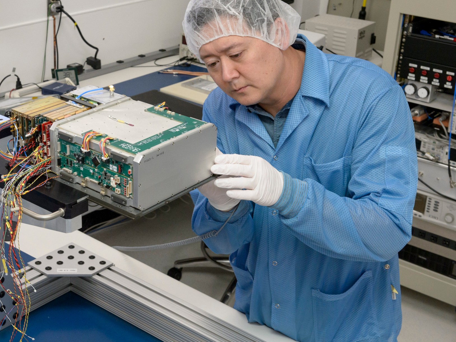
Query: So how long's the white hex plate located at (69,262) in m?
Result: It's about 0.22 m long.
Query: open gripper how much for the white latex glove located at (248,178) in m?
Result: I'd say 0.10 m.
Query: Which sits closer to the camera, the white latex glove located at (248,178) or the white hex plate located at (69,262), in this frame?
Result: The white latex glove.
